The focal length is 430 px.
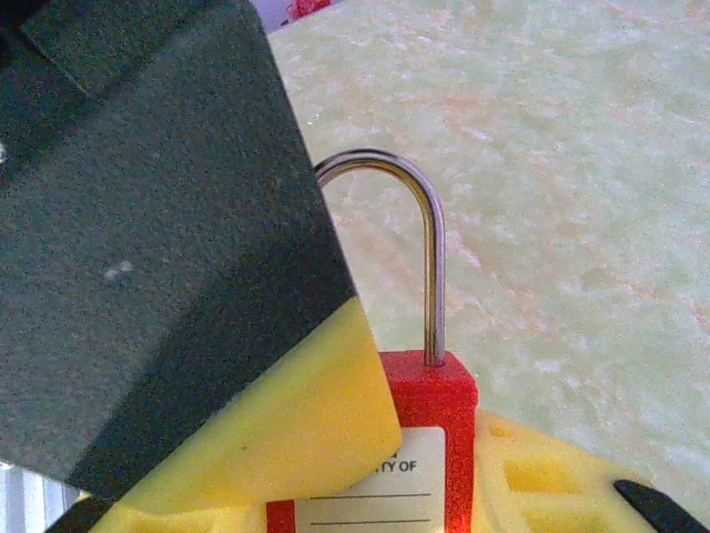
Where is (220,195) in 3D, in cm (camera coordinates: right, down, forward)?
(-1.4, -0.7, 4.3)

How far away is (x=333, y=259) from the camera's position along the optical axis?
46mm

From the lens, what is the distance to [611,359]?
0.23 m

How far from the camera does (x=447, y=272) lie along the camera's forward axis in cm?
28.2

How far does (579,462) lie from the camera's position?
2.67 inches

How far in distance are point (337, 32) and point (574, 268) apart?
377 mm

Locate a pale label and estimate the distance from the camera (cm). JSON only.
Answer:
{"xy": [377, 478], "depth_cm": 7.5}

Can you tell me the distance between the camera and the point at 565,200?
299mm

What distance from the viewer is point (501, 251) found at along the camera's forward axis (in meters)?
0.28

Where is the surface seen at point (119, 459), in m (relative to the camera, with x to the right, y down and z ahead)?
(-0.026, 0.021, 0.046)

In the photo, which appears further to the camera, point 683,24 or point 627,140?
point 683,24

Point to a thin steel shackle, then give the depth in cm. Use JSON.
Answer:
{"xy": [435, 255], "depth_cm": 8.3}

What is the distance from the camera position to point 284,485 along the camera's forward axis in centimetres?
6.0

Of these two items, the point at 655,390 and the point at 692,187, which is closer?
the point at 655,390

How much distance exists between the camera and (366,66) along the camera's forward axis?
0.44 meters

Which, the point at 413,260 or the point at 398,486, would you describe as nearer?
the point at 398,486

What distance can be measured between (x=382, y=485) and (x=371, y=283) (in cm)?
21.5

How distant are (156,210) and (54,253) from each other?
0.01 m

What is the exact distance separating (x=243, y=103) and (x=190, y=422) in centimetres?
3.4
